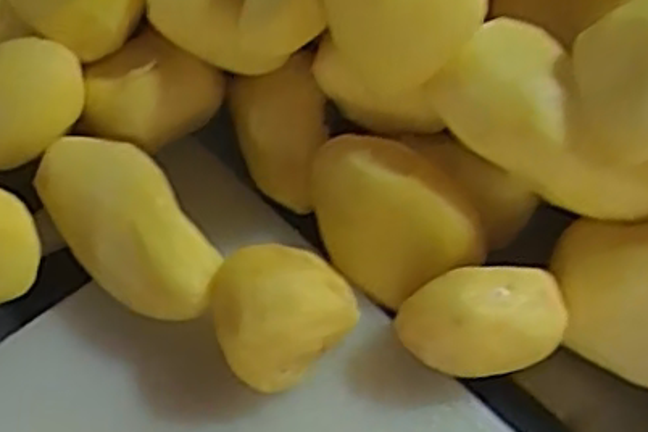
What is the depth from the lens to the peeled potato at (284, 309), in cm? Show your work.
Opposite edges: (230, 370), (333, 269)
True size across the view ≈ 5.8 cm
Size in pixels = √((333 - 230)² + (370 - 269)²) = 144 px
Focal length ≈ 910 px
Depth = focal length · true size / size in pixels = 910 · 5.8 / 144 = 36.7 cm
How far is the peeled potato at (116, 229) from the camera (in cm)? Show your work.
Opposite edges: (63, 136), (191, 319)
True size across the view ≈ 9.6 cm
Size in pixels = √((191 - 63)² + (319 - 136)²) = 223 px
Depth = focal length · true size / size in pixels = 910 · 9.6 / 223 = 39.2 cm
